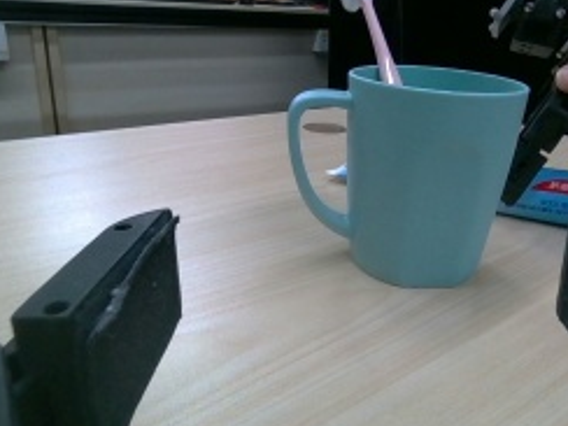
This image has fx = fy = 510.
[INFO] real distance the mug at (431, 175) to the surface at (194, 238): 143 mm
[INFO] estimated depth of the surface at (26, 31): 1283 mm
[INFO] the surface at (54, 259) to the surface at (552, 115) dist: 296 mm
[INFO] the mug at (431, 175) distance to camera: 224 mm
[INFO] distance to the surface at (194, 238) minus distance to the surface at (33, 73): -1029 mm
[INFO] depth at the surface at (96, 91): 1439 mm
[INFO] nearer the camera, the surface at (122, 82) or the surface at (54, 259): The surface at (54, 259)
